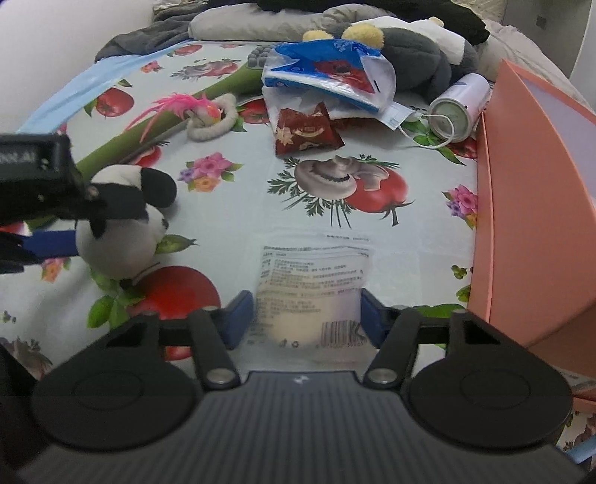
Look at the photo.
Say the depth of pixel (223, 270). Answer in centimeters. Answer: 18.5 cm
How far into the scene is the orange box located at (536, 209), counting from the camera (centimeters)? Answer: 11.2 cm
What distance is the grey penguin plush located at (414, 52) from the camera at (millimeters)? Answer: 273 mm
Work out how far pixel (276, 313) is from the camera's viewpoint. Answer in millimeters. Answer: 167 mm
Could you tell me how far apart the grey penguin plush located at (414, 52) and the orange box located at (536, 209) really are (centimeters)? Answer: 26.6 cm
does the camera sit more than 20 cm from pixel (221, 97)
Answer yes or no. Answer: yes
